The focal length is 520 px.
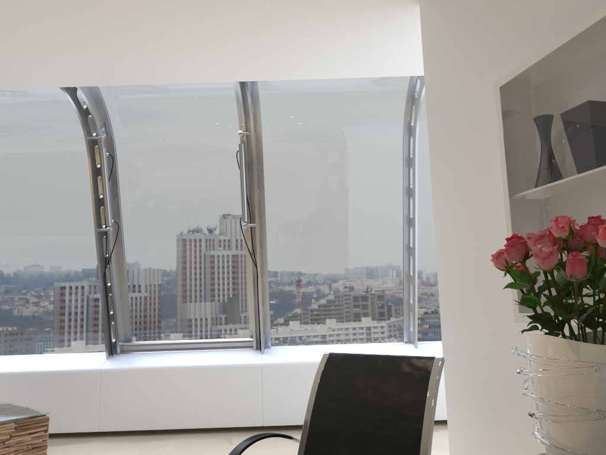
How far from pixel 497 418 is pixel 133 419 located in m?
3.72

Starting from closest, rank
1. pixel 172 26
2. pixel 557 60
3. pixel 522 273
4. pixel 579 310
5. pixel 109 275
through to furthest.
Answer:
pixel 579 310
pixel 522 273
pixel 557 60
pixel 172 26
pixel 109 275

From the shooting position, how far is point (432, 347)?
525 centimetres

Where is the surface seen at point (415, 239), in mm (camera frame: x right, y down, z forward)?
(1087, 118, 5087)

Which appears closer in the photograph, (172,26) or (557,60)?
(557,60)

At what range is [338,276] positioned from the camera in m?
5.44

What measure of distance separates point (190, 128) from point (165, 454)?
2951 millimetres

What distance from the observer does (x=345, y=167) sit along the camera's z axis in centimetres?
527

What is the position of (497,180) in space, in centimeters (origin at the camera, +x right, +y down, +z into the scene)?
(86, -20, 231)

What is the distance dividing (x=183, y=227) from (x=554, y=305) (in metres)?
4.52

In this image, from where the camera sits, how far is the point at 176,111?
5038 millimetres

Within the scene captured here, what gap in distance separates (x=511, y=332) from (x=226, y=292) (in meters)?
3.65

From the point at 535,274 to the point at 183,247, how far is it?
4472 millimetres

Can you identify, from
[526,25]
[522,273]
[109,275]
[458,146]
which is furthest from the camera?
[109,275]

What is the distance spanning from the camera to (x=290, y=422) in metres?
4.94

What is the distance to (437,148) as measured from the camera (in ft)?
9.36

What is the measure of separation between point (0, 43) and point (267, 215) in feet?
9.00

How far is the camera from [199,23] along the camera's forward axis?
319 cm

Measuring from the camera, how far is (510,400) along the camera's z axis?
2225 mm

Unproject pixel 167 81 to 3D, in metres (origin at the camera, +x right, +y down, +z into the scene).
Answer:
(-1.03, -1.11, 4.00)

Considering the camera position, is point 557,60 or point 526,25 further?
point 526,25

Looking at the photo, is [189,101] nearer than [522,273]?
No

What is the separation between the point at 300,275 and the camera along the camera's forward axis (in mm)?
5435
